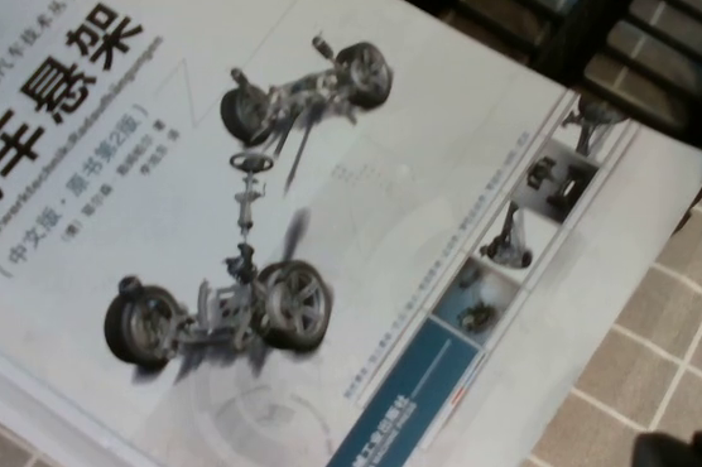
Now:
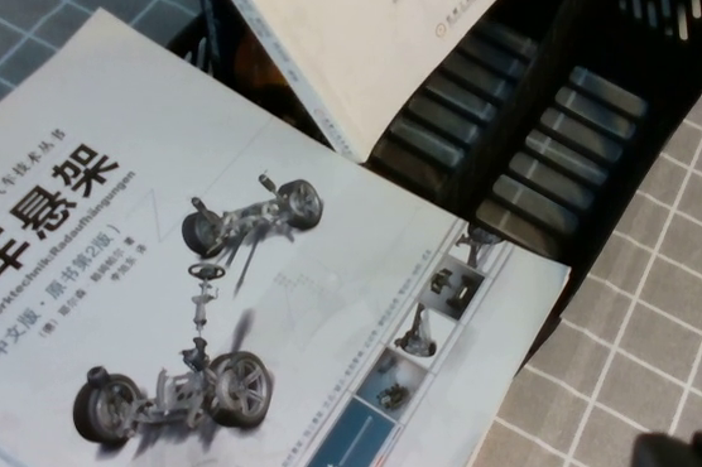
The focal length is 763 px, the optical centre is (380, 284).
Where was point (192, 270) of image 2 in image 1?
[234, 161]
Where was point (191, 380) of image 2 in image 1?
[237, 294]
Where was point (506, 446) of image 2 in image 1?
[611, 348]
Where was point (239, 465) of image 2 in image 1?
[293, 395]
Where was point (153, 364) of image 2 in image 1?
[193, 274]
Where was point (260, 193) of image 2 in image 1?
[314, 62]
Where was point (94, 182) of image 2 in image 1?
[115, 51]
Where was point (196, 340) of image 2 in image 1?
[241, 246]
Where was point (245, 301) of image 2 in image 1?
[298, 198]
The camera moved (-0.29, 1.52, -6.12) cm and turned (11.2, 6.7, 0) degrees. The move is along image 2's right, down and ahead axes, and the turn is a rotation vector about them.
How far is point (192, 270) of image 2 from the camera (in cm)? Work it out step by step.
Match in image 1: (234, 161)
Lens distortion: small
With the camera's turn undone = (234, 161) rotated by (-11.2, -6.7, 0) degrees = (141, 310)
Parallax in x = 141 - 192 = -51 px
Pixels from centre = 141 - 380 = -239 px
Depth = (focal length * move right - pixels from centre * move ahead) / parallax = (763 * (-0.29) - (-239) * (-6.12)) / (-51) = (-221.27 - 1462.68) / (-51) = -1683.95 / (-51) = 33.0 cm
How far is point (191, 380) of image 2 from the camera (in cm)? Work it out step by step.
Match in image 1: (237, 294)
Lens distortion: small
With the camera's turn undone = (237, 294) rotated by (-11.2, -6.7, 0) degrees = (137, 448)
Parallax in y = 448 - 380 = 68 px
Pixels from centre = 448 - 284 = 164 px
Depth = (focal length * move down - pixels from centre * move ahead) / parallax = (763 * 1.52 - 164 * (-6.12)) / 68 = (1159.76 - (-1003.68)) / 68 = 2163.44 / 68 = 31.8 cm
